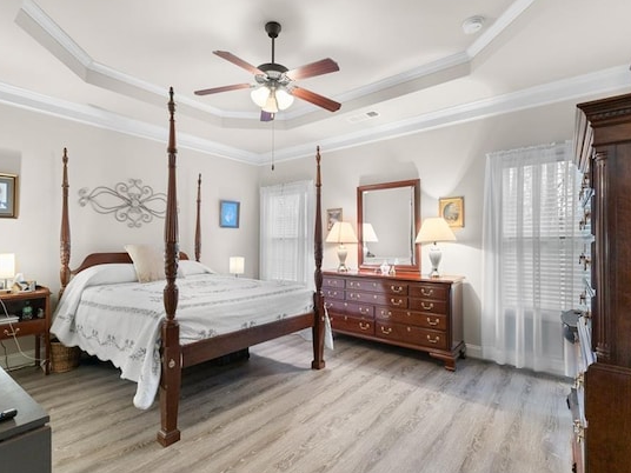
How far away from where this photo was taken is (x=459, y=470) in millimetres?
1940

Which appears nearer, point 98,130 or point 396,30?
point 396,30

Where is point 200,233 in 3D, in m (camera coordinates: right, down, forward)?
(-1.71, -0.04, 4.97)

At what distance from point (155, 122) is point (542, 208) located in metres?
4.56

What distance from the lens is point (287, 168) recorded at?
218 inches

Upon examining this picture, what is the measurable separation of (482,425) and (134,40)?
4.02 meters

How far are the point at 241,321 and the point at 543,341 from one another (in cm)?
293

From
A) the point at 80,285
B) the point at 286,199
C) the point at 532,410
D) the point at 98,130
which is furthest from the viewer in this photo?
the point at 286,199

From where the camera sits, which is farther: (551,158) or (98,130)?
(98,130)

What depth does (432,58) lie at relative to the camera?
313 centimetres

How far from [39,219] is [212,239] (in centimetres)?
219

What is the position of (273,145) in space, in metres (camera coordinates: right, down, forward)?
(-0.67, -1.43, 5.30)

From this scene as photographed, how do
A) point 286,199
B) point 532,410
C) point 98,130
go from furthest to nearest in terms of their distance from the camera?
1. point 286,199
2. point 98,130
3. point 532,410

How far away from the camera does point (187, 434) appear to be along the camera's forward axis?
220 cm

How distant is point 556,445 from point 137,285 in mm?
3759

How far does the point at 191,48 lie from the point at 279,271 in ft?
11.3

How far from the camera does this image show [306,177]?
17.3 ft

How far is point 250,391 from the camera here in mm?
2873

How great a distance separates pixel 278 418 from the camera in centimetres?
244

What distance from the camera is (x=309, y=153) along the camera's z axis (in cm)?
525

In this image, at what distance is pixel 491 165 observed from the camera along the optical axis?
143 inches

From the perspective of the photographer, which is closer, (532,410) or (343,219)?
(532,410)

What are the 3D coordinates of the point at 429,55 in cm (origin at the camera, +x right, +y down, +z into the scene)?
(101, -162, 309)
